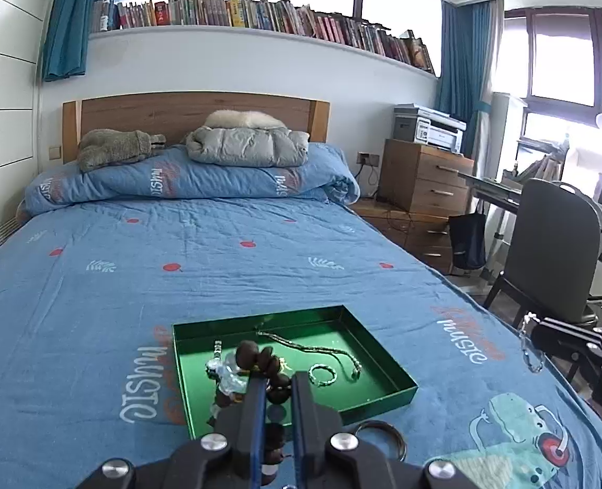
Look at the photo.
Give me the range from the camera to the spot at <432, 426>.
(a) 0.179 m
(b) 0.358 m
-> b
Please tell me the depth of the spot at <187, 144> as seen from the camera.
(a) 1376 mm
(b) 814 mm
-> a
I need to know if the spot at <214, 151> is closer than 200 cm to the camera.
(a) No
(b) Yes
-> b
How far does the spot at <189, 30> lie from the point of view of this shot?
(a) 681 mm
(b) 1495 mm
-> b
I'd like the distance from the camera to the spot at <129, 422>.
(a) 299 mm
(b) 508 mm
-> a
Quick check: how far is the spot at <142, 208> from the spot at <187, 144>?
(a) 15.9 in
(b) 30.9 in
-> a
